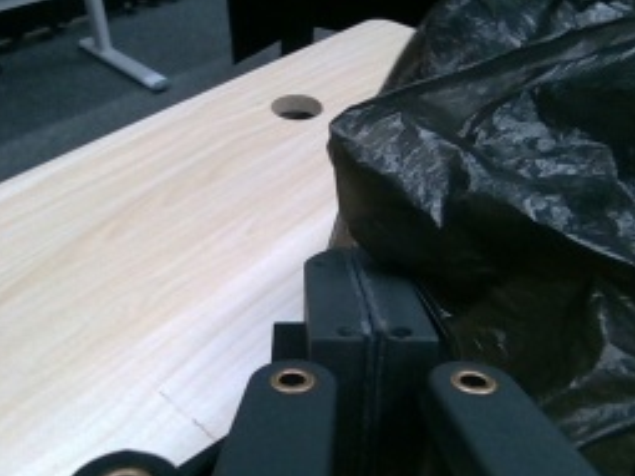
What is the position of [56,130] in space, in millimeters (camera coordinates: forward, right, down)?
(1666, -815, -333)

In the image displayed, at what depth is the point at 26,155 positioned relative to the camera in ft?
5.134

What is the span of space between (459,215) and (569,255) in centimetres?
1.9

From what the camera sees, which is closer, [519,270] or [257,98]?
[519,270]

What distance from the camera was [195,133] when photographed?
484 mm

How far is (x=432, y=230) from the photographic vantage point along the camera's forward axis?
3.75 inches

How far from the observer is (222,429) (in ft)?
0.903

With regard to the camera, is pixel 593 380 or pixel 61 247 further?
pixel 61 247

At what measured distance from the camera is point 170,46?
7.062 ft

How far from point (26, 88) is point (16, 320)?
6.033ft

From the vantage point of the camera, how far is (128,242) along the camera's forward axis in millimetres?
374

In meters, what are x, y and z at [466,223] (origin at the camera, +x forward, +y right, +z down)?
(0.093, 0.025, -0.002)

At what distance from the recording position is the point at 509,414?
0.063 metres

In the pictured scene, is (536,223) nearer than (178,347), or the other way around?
(536,223)

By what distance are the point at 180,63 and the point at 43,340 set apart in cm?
191.2

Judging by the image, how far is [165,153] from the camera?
1.501 feet

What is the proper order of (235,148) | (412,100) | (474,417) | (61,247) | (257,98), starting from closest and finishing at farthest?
(474,417) → (412,100) → (61,247) → (235,148) → (257,98)

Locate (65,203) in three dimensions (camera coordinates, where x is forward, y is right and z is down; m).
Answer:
(0.403, -0.190, -0.026)

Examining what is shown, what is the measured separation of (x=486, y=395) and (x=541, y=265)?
3.4cm

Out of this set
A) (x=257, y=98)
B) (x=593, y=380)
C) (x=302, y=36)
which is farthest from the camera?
(x=302, y=36)

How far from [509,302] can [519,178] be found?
22 mm

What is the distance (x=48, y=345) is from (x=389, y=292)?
276mm

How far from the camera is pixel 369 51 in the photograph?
62.6 centimetres
